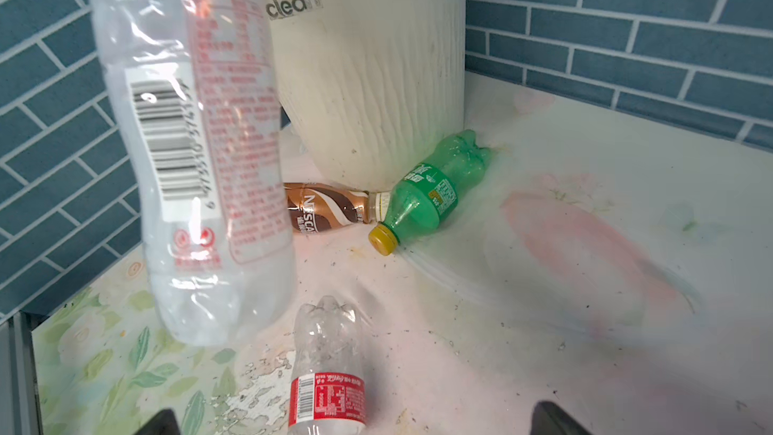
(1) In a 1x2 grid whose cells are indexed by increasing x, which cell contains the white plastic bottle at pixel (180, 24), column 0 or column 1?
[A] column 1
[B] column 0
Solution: [B]
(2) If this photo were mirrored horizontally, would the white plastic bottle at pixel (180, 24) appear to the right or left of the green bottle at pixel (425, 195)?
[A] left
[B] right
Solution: [B]
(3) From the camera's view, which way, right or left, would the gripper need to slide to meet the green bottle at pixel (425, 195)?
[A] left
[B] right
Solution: [B]
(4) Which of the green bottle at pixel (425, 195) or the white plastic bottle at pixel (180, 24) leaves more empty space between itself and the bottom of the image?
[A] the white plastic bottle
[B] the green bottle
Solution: [A]
